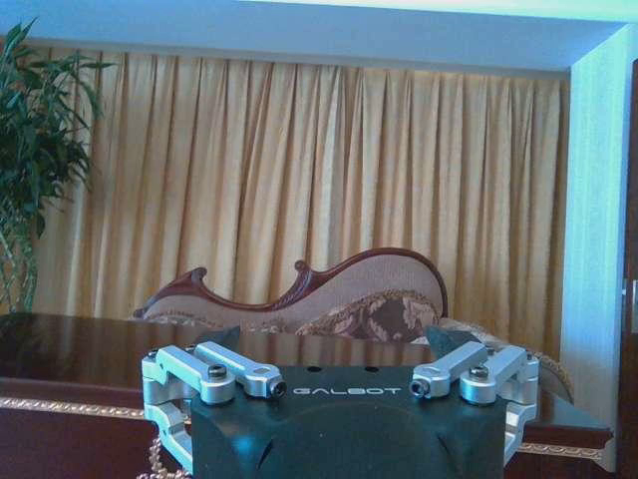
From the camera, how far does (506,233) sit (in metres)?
2.653

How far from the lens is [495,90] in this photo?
275.9 centimetres

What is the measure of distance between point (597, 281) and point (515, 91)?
149.2cm

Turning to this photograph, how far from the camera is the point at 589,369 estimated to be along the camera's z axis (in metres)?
1.979

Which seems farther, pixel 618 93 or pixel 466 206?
pixel 466 206

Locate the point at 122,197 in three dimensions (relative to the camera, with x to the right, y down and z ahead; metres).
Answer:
(-1.352, -0.316, 2.725)

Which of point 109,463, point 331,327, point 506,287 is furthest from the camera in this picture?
point 506,287

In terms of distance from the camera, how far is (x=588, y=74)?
2.170m

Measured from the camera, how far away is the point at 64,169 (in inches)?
89.32

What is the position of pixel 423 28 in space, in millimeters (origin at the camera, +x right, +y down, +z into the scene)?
(586, -1155, 2094)

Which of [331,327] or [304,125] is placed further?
[304,125]

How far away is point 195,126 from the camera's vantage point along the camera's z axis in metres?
2.747

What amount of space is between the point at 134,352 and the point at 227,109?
92.23 inches

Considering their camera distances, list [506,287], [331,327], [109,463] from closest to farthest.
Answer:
[109,463], [331,327], [506,287]

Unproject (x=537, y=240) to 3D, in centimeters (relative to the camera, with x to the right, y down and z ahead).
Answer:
(155.3, -0.8, 270.2)

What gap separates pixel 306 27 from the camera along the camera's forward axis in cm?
216.6

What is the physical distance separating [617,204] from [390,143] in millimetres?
1384

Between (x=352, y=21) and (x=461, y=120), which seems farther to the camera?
(x=461, y=120)

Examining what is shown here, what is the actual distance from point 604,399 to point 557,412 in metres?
1.713

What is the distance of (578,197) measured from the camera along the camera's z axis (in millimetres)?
2171

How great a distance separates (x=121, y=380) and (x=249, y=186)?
2.241 meters

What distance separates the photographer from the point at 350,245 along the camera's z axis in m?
2.729

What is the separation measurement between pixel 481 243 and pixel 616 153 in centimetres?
99.2
